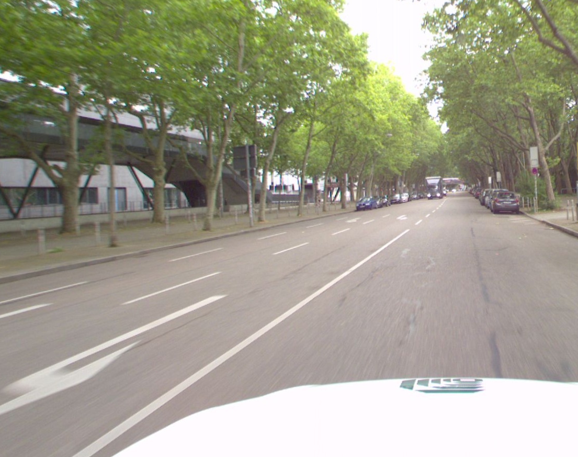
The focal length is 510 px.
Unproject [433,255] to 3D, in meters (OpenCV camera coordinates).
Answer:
(3.48, 0.67, 11.74)

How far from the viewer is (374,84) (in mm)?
46412

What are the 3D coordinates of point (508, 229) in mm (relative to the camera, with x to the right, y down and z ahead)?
(8588, 100, 18543)

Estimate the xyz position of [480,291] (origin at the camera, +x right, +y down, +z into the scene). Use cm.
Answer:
(286, 97, 722)

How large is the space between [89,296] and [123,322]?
122 inches

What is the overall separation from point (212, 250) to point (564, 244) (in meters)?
11.4

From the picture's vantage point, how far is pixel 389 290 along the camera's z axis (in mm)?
7993

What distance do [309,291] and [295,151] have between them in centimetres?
4781

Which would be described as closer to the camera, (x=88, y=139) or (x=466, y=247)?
(x=466, y=247)

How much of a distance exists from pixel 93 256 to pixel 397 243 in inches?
396

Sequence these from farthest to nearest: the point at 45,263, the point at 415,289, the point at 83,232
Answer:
the point at 83,232 > the point at 45,263 > the point at 415,289

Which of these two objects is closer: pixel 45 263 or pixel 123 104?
pixel 45 263

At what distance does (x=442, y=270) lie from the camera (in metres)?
9.39

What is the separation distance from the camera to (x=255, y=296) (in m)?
8.68

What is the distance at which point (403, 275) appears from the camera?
9444 millimetres

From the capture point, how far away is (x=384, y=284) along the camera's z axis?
8510 mm

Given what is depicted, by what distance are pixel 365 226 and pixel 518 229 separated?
7.27 meters

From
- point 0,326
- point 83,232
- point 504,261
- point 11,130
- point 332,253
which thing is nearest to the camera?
point 0,326

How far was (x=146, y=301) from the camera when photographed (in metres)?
9.32

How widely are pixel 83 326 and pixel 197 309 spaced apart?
136 cm

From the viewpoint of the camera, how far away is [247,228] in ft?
99.6

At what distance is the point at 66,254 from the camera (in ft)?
67.0

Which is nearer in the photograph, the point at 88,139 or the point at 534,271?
the point at 534,271
